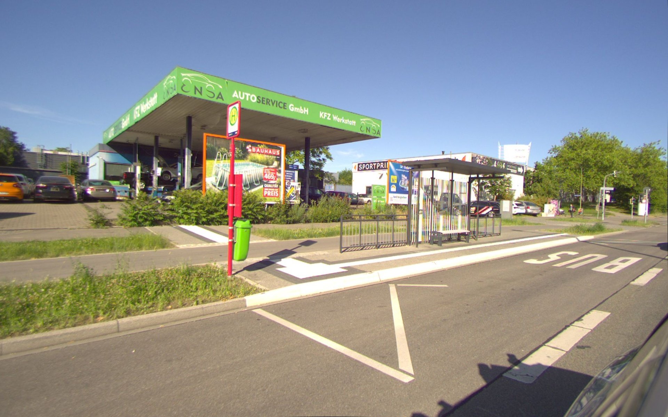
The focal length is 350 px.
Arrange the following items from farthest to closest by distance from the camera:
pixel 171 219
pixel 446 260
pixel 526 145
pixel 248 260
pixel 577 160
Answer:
pixel 526 145, pixel 577 160, pixel 171 219, pixel 446 260, pixel 248 260

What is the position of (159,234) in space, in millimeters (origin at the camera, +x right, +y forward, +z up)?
(-4653, 9442, -785)

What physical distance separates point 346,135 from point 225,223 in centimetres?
1204

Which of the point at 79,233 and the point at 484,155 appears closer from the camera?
the point at 79,233

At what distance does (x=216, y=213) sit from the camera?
13.5 meters

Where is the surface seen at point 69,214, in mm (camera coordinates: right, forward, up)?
(-10367, 13772, -391)

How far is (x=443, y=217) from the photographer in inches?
481

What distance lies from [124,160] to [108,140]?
2494 millimetres

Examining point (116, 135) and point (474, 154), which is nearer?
point (116, 135)

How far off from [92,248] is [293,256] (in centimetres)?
470

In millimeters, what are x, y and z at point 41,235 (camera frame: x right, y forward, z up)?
(-7949, 9547, -821)

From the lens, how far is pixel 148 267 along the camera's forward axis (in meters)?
6.41

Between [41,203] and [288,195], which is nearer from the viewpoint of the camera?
[288,195]

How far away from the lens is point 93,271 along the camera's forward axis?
5.59 metres

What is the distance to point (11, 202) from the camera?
18.3 metres

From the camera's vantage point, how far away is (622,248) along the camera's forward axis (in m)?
12.6

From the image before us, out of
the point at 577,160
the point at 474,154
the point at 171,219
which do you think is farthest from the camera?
the point at 577,160

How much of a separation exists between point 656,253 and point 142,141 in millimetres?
31465

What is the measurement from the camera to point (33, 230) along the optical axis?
1032cm

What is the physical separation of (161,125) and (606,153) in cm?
7471

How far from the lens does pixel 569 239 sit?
15.1m

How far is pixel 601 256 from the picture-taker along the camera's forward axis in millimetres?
10549

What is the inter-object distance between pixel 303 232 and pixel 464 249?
17.7ft
